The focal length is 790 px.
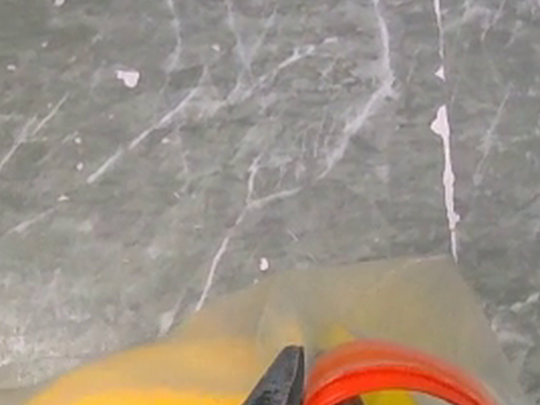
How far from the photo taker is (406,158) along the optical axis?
0.439m

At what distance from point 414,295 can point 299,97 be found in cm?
13.5

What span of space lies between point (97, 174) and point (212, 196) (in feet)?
0.199

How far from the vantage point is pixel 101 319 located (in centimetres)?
38.5

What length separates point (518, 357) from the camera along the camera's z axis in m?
0.384

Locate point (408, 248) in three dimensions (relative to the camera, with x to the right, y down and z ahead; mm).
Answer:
(73, 25, 412)

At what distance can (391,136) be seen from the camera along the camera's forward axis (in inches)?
17.56

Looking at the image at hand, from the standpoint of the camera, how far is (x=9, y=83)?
449mm

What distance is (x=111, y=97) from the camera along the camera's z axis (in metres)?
0.448

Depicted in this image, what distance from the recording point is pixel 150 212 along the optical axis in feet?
1.359

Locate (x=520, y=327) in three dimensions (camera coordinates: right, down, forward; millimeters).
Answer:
(129, 64, 392)

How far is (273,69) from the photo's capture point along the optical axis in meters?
0.464

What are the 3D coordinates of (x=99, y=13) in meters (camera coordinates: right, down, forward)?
(-0.096, -0.108, 0.476)

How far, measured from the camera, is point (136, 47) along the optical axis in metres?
0.466

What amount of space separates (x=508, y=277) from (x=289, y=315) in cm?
12.0

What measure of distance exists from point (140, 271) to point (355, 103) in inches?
6.14
